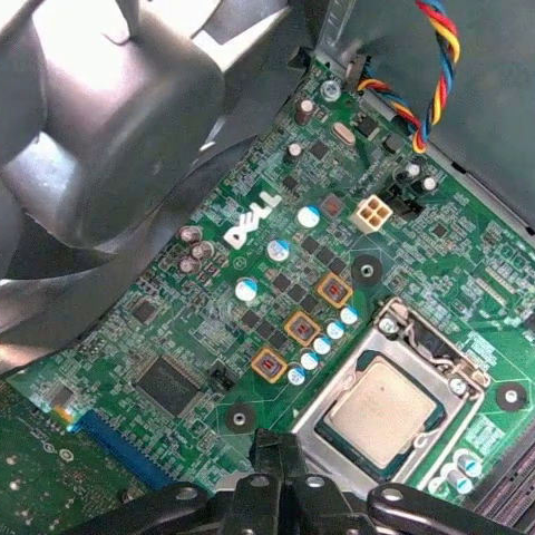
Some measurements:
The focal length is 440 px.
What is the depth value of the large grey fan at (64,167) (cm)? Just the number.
5.6
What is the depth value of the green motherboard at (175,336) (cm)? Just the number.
17.0
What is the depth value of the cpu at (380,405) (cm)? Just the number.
16.4
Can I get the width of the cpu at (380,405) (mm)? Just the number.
30
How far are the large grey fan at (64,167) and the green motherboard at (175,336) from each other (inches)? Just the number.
4.7
